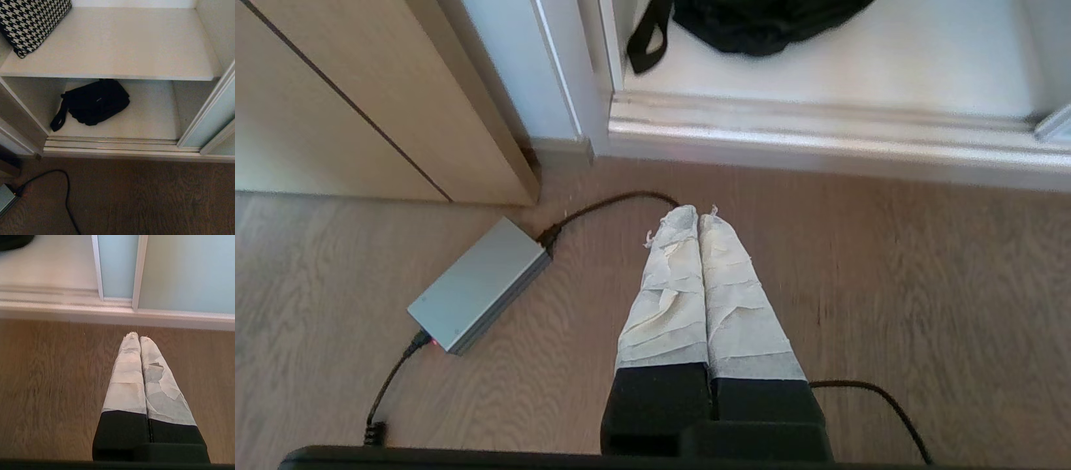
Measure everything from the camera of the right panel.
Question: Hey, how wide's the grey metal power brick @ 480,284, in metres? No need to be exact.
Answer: 0.11

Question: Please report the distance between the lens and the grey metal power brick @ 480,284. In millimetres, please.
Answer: 666

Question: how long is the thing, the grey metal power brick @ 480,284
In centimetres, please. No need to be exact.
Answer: 21

